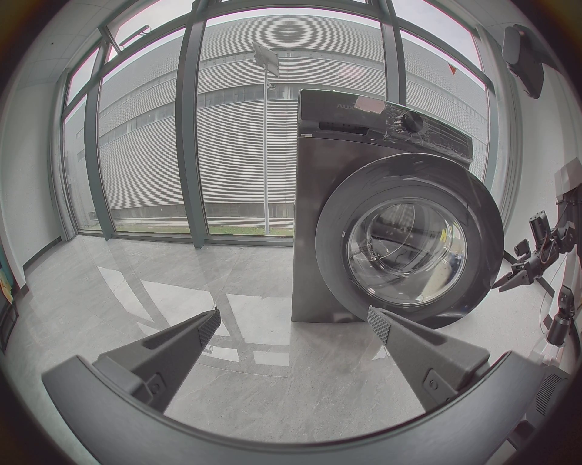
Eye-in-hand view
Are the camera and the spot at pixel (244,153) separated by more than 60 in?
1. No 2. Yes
1
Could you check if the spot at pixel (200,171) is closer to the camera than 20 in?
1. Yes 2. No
2
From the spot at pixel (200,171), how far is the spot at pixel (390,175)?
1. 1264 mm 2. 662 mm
1
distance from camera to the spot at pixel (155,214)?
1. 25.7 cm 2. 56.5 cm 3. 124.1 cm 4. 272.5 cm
3
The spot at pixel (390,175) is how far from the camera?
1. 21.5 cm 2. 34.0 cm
2
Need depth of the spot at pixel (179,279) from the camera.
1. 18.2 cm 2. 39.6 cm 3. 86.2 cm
3
